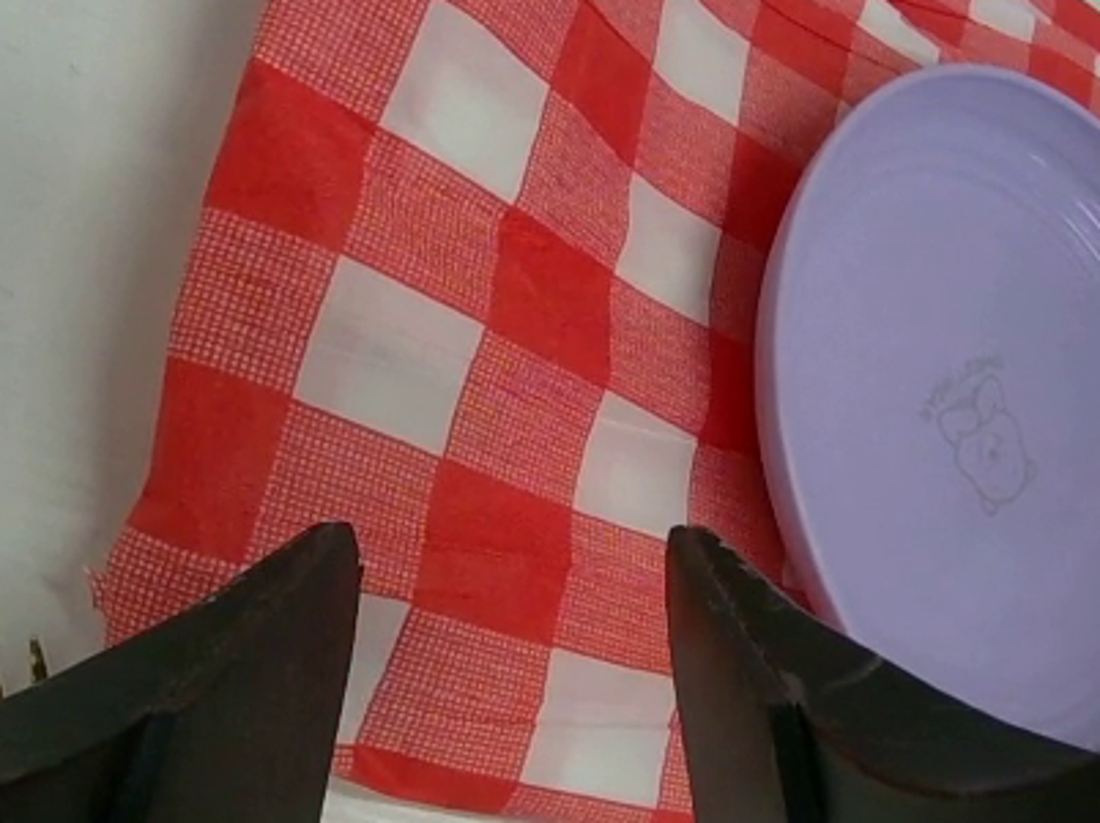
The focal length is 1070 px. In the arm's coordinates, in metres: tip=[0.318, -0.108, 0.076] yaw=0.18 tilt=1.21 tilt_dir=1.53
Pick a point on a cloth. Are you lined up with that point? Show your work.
Cloth: at (581, 1)
Going straight down, the gripper lands at: (405, 587)
Error right in the picture ~ 0.031 m
Error up in the picture ~ 0.124 m
Picture right, in the arm's axes = (cos(yaw), sin(yaw)) = (cos(0.18), sin(0.18)) = (0.984, 0.179)
Picture up, in the arm's axes = (-sin(yaw), cos(yaw)) = (-0.179, 0.984)
Move = error right * picture right + error up * picture up = 0.031 * (0.984, 0.179) + 0.124 * (-0.179, 0.984) = (0.008, 0.128) m
Target = tip + move = (0.318, -0.108) + (0.008, 0.128) = (0.326, 0.020) m
Length of the move = sqrt(0.008**2 + 0.128**2) = 0.128 m
Lined up (within 0.02 m)? 0.128 >= 0.02, so no
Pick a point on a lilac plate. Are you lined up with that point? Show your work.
Lilac plate: at (1019, 457)
Going straight down, the gripper lands at: (405, 587)
Error right in the picture ~ 0.186 m
Error up in the picture ~ 0.047 m
Picture right, in the arm's axes = (cos(yaw), sin(yaw)) = (cos(0.18), sin(0.18)) = (0.984, 0.179)
Picture up, in the arm's axes = (-sin(yaw), cos(yaw)) = (-0.179, 0.984)
Move = error right * picture right + error up * picture up = 0.186 * (0.984, 0.179) + 0.047 * (-0.179, 0.984) = (0.175, 0.080) m
Target = tip + move = (0.318, -0.108) + (0.175, 0.080) = (0.493, -0.028) m
Length of the move = sqrt(0.175**2 + 0.080**2) = 0.192 m
Lined up (within 0.02 m)? 0.192 >= 0.02, so no
